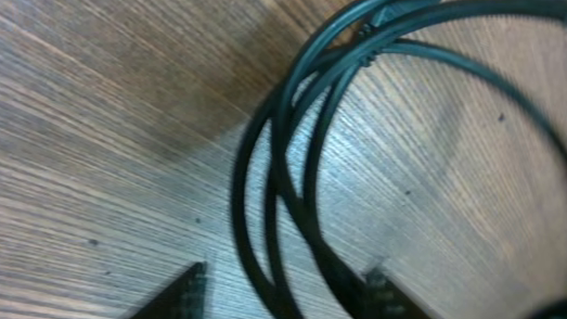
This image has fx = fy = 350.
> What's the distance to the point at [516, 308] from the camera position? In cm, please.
41.8 centimeters.
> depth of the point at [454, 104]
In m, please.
0.173 meters.
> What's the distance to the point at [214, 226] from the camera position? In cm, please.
14.4 centimeters.
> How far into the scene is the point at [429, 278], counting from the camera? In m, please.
0.262 meters.
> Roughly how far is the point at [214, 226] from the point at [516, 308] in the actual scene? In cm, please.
44.3 centimeters.
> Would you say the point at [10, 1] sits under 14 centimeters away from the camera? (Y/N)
Y.
